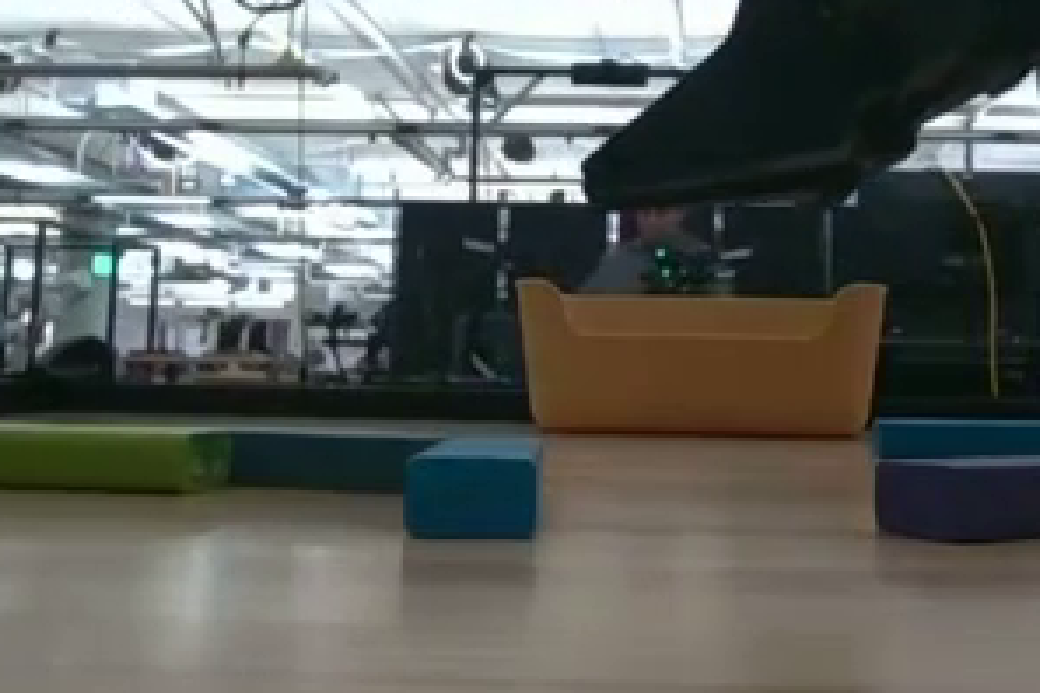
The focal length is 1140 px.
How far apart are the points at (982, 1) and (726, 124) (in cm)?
8.8
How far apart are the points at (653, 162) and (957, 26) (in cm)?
10.3
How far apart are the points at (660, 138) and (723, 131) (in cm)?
1.9
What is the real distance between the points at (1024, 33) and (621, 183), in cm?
12.9
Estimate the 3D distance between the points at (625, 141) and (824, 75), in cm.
6.3
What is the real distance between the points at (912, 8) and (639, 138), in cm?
9.9
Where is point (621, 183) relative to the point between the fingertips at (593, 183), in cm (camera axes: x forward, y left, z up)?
-1.6, -0.9, -0.1
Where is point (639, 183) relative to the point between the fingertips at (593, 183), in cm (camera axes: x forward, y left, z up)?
-1.6, -1.5, -0.1
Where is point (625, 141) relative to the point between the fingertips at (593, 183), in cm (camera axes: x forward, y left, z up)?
-1.5, -1.0, 1.2
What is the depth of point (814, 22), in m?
0.317
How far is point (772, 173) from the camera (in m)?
0.372
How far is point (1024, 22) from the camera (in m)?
0.342
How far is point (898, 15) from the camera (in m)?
0.267
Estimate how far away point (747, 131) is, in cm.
32.9
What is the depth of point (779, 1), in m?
0.317
